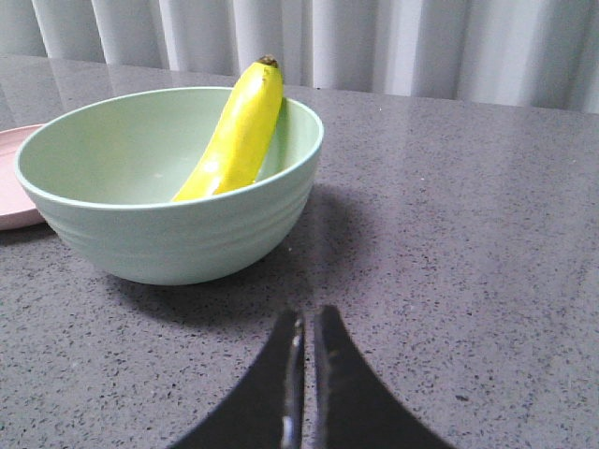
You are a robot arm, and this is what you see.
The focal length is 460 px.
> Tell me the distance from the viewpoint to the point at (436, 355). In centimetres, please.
About 26.4 centimetres
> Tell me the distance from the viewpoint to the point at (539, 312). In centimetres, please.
About 29.2 centimetres
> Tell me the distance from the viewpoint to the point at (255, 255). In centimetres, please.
About 28.5 centimetres
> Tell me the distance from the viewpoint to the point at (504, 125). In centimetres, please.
About 56.1 centimetres
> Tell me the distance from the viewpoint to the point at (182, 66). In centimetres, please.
About 79.5 centimetres
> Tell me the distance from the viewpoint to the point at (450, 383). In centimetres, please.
About 24.8 centimetres
